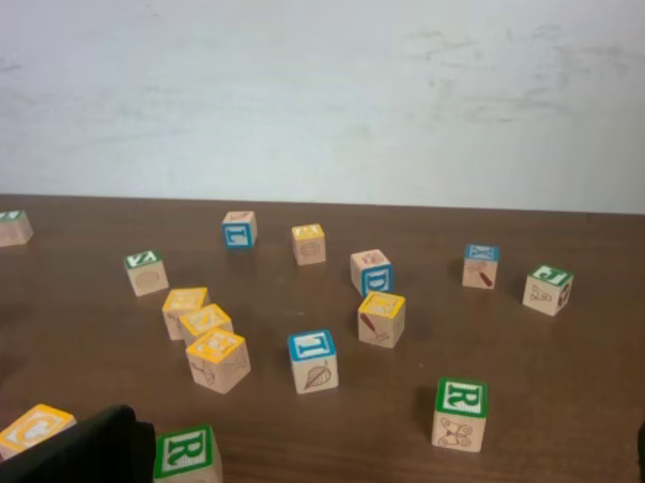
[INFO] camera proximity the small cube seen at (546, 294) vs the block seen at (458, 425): the block
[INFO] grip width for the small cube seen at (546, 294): 38 mm
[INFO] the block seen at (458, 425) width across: 30 mm
